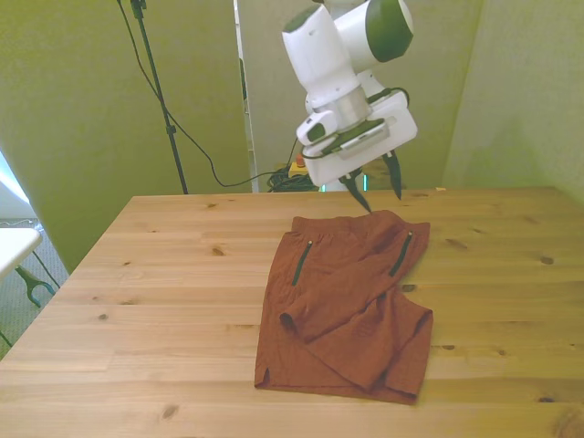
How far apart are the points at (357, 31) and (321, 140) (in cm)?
17.5
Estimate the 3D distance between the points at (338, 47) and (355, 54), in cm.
6.2
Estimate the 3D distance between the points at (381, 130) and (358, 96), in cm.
7.9
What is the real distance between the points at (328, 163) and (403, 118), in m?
0.144
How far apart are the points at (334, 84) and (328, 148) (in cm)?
10.4
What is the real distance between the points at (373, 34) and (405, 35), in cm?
4.9
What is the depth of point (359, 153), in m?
0.617
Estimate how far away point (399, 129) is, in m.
0.607
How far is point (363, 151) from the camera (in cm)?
61.6
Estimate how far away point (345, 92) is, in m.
0.551
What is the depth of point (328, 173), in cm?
62.6
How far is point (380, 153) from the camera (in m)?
0.622
